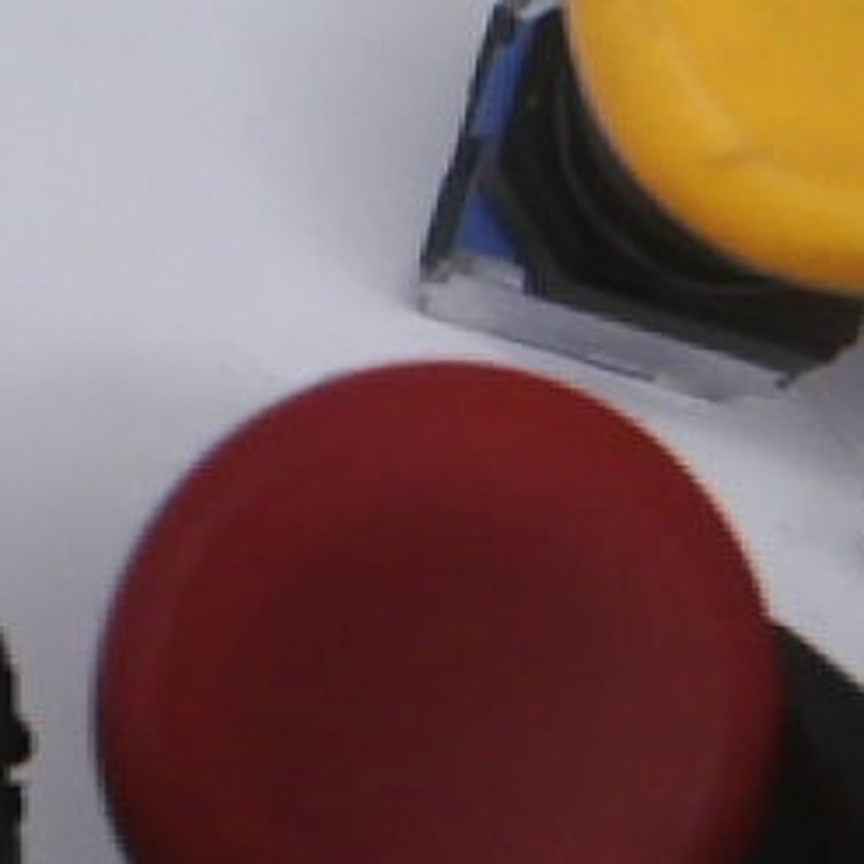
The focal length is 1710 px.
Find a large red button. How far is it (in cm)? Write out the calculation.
Location: (438, 666)
Edges: (99, 706), (778, 706)
Apparent size = 778 − 99 = 679 px
Real size ≈ 3.9 cm
Distance = focal length × real size / apparent size = 1710 × 3.9 / 679 = 9.8 cm
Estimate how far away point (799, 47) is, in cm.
10.3
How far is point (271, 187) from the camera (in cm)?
17.6
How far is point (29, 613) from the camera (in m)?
0.17
